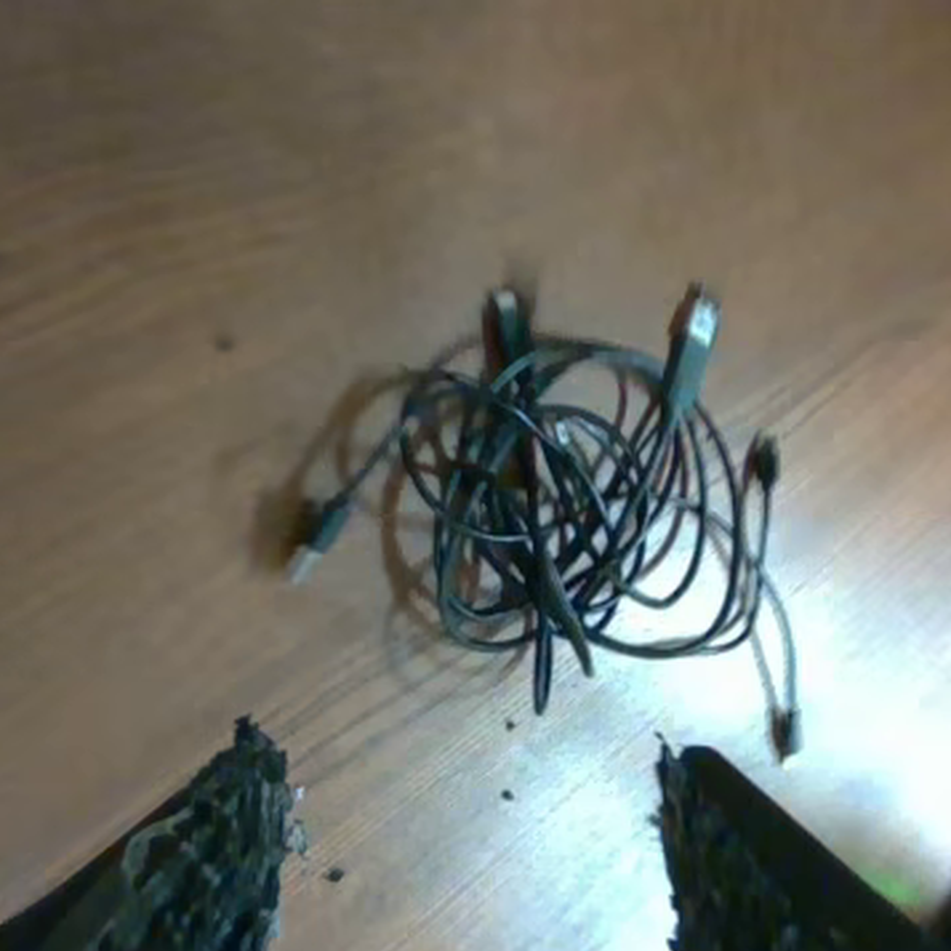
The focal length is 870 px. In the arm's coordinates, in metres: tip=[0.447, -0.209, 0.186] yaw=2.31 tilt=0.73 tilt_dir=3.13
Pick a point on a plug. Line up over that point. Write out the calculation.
Plug: at (328, 518)
Spot straight below the gripper: (157, 616)
Gap right in the image ≈ 0.054 m
Gap up in the image ≈ 0.031 m
Image right, in the arm's axes = (cos(yaw), sin(yaw)) = (cos(2.31), sin(2.31)) = (-0.674, 0.739)
Image up, in the arm's axes = (-sin(yaw), cos(yaw)) = (-0.739, -0.674)
Move = gap right × image right + gap up × image up = 0.054 × (-0.674, 0.739) + 0.031 × (-0.739, -0.674) = (-0.059, 0.019) m
Target = tip + move = (0.447, -0.209) + (-0.059, 0.019) = (0.388, -0.190) m
Length of the move = √((-0.059)² + 0.019²) = 0.062 m
Lined up before the move (within 0.02 m)? 0.062 ≥ 0.02, so no
